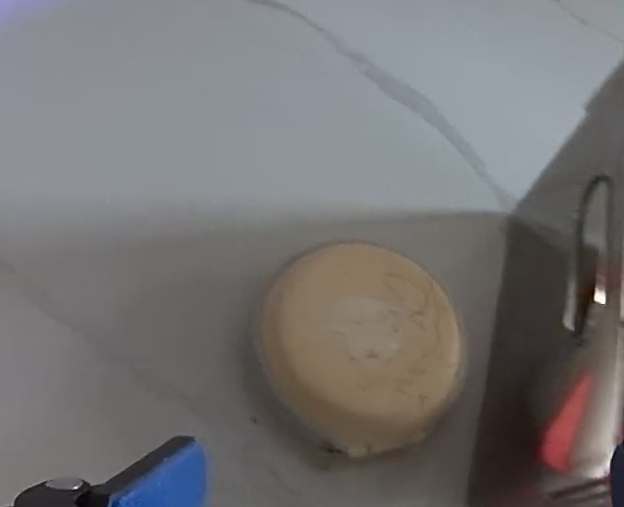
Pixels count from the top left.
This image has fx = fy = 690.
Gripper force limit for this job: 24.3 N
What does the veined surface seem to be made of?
It seems to be made of white marble or a marble-look material with grey veins.

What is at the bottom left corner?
A blue and black gripper finger

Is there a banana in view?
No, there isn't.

From the viewpoint of this shot, is the white marble table at pixel (52, 184) under 67 cm away? Return a boolean.
true

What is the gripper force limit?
24.3 N

Need the closer of pixel (464, 291) and pixel (476, 121) to the camera.
pixel (464, 291)

Looking at this photo, what's the depth of pixel (454, 345) in centimetres?
30.3 cm

